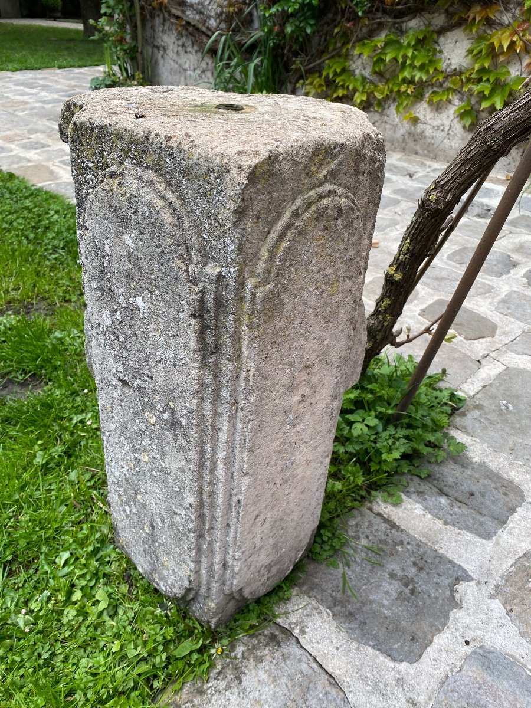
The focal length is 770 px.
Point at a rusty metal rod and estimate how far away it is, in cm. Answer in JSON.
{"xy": [451, 226], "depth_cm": 147.9}
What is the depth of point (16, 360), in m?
1.808
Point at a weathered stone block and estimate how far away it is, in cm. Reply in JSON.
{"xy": [222, 321], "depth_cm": 97.2}
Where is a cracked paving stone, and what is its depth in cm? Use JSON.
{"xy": [388, 589], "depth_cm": 131.6}
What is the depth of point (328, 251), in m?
1.020
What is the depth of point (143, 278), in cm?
101.2
